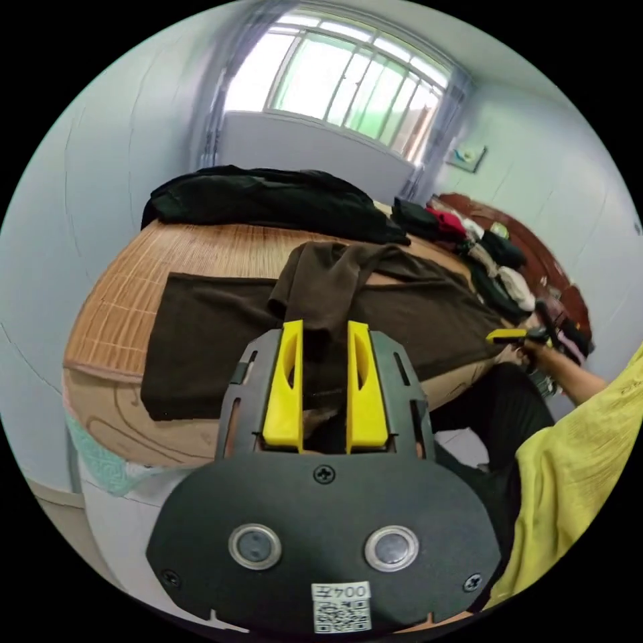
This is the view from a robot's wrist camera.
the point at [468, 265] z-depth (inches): 55.8
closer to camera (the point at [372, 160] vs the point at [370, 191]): point at [372, 160]
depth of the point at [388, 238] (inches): 36.0
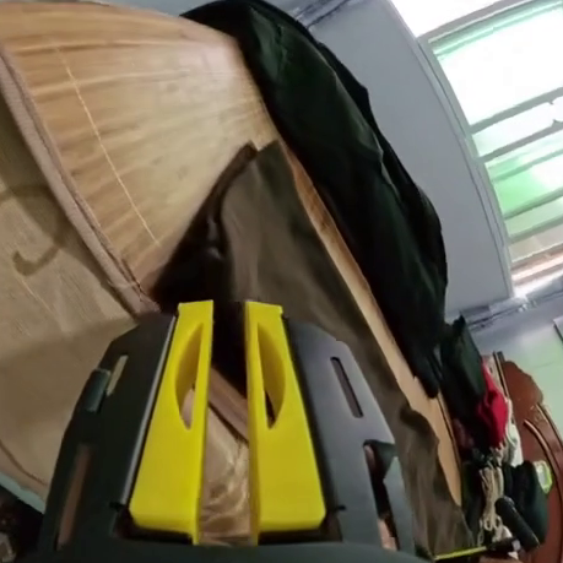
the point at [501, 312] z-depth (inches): 123.4
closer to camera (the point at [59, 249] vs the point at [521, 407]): point at [59, 249]
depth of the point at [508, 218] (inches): 113.4
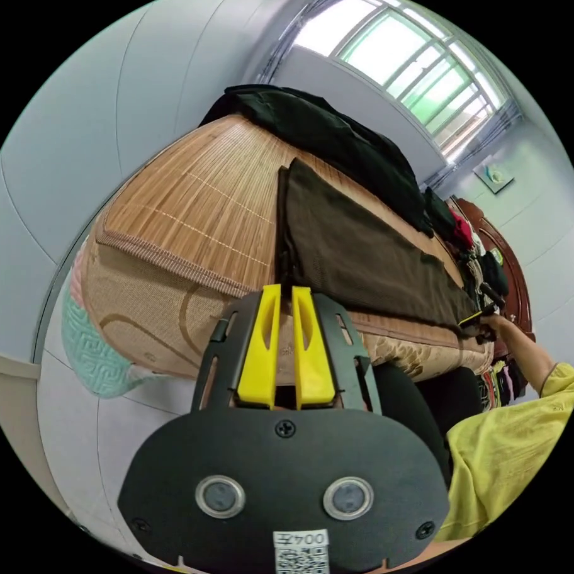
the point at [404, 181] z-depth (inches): 27.7
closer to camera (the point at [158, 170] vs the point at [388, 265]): point at [158, 170]
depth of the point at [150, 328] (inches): 7.7
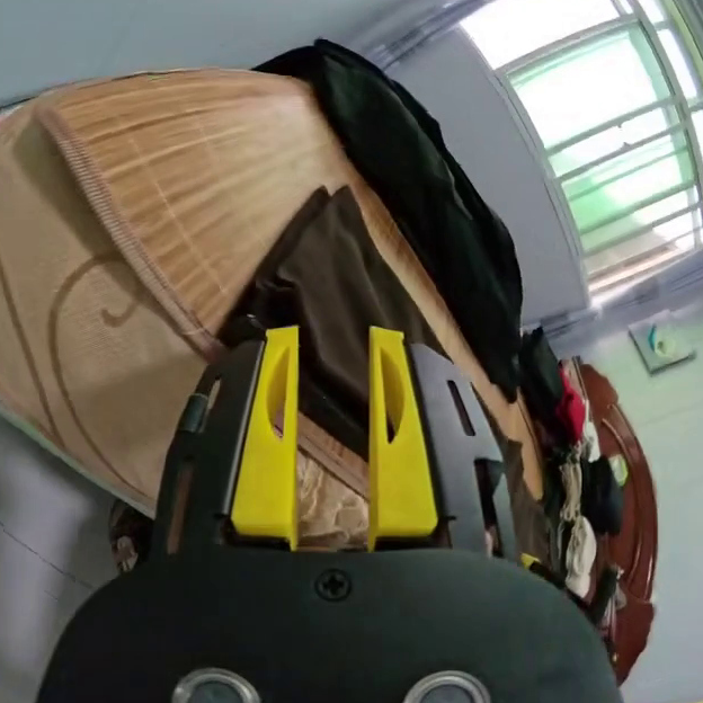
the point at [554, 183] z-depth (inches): 86.6
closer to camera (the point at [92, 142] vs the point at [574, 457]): point at [92, 142]
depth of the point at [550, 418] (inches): 65.9
